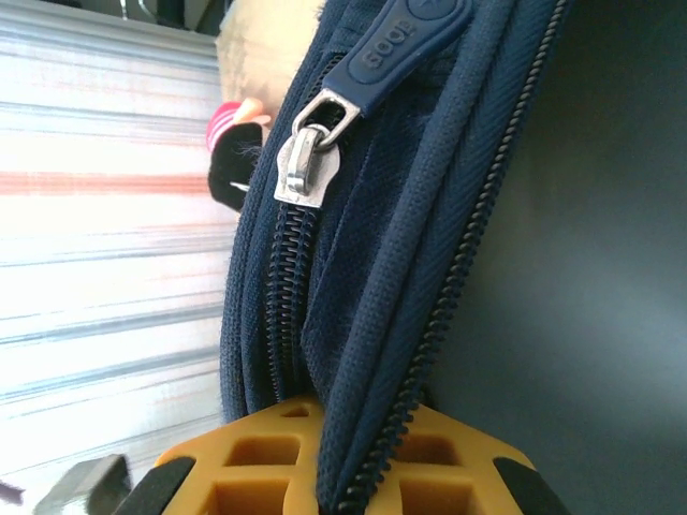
please estimate depth for the point at 262,132
Options: 49.9 centimeters | 107.7 centimeters
Answer:
49.9 centimeters
By what amount is the point at 207,76 deeper than the point at 86,442?
Options: 6.5 centimeters | 14.2 centimeters | 3.0 centimeters
Answer:
14.2 centimeters
dist the point at 207,76 to the point at 434,192?
Options: 53.1 centimeters | 82.1 centimeters
Answer:
82.1 centimeters
How much distance lies between the point at 86,442 and the point at 347,481, point to point?
Options: 73.5 centimeters | 44.9 centimeters | 120.1 centimeters
Answer:
73.5 centimeters
I want to know how far the point at 262,132 is from the point at 107,499.
Options: 40.1 centimeters | 20.5 centimeters | 5.4 centimeters | 10.5 centimeters
Answer:
40.1 centimeters
For this photo, is the point at 108,483 or the point at 347,481 closer to the camera?
Options: the point at 347,481 | the point at 108,483
Answer:
the point at 347,481
Out of the point at 434,192 and the point at 107,499, which one is the farther away?
Options: the point at 434,192 | the point at 107,499
Answer:
the point at 107,499
